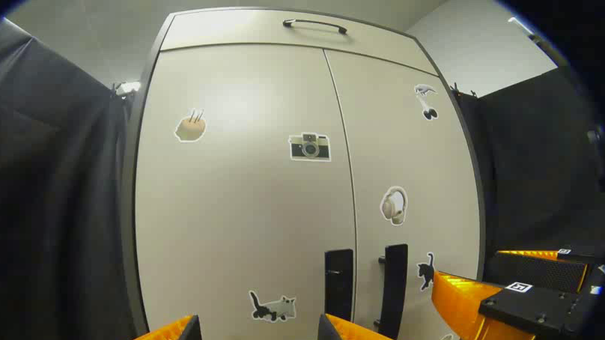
> quick q: the surface at (272, 137) under 10cm from the cam? Yes or no?
no
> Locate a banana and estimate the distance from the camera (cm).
I can't find the banana in this picture.
> Point to the pale double-door shoe cabinet.
(244, 240)
